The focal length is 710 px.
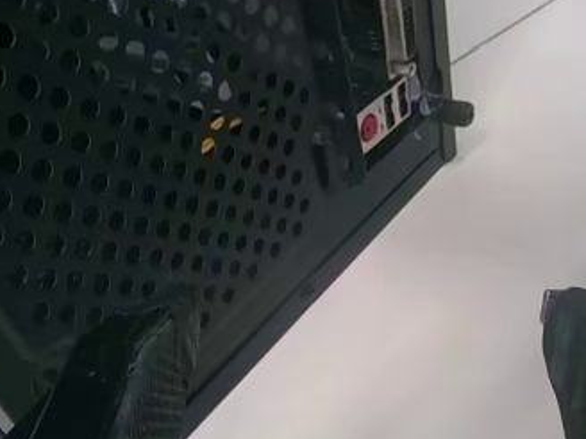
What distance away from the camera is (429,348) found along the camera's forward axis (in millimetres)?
207

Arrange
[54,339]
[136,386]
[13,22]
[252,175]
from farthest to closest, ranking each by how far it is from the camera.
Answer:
[252,175] > [54,339] > [13,22] > [136,386]

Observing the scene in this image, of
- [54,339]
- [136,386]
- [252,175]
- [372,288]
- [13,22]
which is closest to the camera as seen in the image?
[136,386]

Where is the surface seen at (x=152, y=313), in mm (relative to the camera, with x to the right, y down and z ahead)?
(-19, 13, 95)

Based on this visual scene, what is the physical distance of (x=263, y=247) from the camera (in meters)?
0.204

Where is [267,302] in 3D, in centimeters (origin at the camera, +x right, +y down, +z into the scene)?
(-0.8, 2.5, 21.2)

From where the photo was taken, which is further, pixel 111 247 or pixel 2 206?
pixel 111 247

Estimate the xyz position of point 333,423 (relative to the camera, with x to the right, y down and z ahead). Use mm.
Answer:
(11, 57, 194)

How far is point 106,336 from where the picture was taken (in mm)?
84

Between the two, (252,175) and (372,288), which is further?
(372,288)

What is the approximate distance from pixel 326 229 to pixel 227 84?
0.217ft

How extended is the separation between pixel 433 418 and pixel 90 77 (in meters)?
0.122

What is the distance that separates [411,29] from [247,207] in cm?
8.9

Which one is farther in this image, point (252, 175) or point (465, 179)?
point (465, 179)

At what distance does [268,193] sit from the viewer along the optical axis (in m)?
0.203

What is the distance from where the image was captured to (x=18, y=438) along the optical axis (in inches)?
2.67

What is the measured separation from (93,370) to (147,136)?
0.095m

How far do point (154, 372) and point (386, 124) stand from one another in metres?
0.172

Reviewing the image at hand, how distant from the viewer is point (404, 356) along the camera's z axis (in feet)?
0.681

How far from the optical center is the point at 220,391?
0.206 meters

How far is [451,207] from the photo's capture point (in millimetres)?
254

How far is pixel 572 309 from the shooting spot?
0.300 feet

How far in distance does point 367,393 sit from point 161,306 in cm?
10.8
